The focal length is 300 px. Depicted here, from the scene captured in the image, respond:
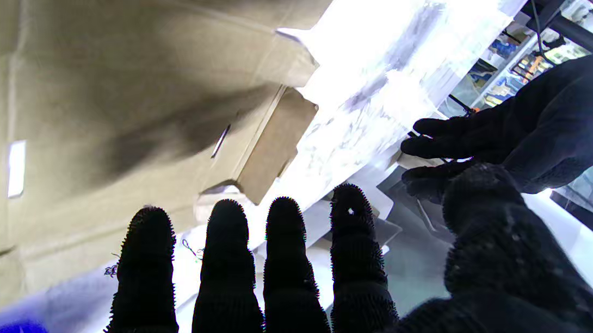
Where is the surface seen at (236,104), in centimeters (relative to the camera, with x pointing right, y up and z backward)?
(-3.7, 3.9, -18.4)

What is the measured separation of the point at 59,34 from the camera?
0.302 ft

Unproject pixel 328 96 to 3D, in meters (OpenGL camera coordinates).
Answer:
(0.030, 0.065, -0.277)

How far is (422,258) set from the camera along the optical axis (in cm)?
90.7

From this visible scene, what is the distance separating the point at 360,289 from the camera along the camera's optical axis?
0.337ft

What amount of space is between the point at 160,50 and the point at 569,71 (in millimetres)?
299

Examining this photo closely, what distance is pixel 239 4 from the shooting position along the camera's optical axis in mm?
132

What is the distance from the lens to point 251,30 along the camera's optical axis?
149mm

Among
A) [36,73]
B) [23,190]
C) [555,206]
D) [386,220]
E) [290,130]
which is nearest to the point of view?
[36,73]

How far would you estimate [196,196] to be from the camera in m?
0.23

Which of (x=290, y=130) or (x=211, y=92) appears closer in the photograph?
(x=211, y=92)

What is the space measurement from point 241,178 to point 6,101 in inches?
6.38

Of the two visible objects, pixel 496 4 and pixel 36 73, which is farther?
pixel 496 4

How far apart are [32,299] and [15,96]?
0.15 meters

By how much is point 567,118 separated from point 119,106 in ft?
0.95

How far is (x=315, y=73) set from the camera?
0.743ft

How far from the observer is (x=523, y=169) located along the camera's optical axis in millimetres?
225

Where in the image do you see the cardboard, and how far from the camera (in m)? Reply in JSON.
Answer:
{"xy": [112, 71], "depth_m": 0.113}
